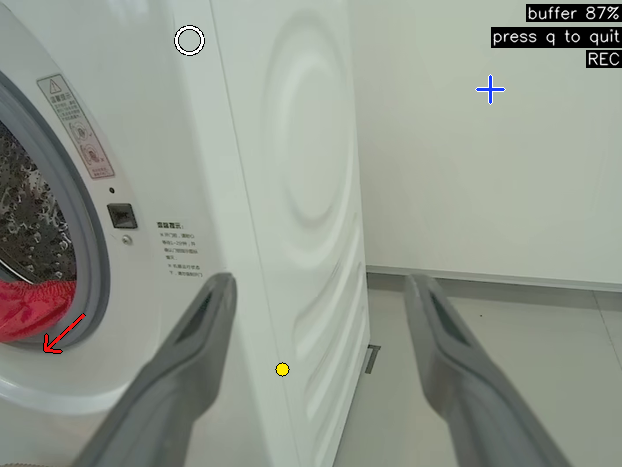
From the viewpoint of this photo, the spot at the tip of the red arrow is 0.481 m away.
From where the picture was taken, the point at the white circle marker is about 0.286 m away.
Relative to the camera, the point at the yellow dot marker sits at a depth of 0.438 m.
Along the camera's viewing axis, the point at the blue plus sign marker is 0.828 m out.
